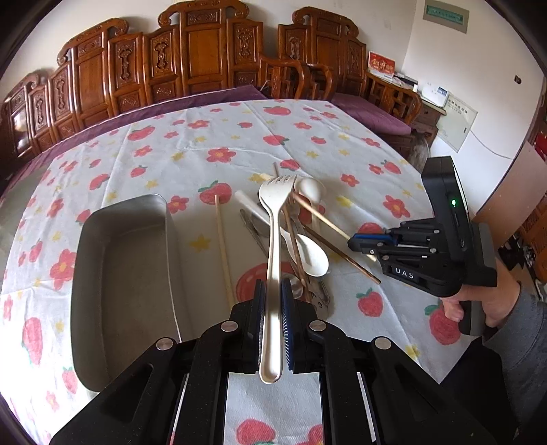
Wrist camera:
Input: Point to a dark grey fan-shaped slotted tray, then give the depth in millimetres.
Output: not in view
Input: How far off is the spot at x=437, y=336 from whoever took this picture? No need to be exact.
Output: 189 millimetres
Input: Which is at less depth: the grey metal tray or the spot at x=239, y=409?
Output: the spot at x=239, y=409
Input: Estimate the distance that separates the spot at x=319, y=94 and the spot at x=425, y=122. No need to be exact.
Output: 1014 millimetres
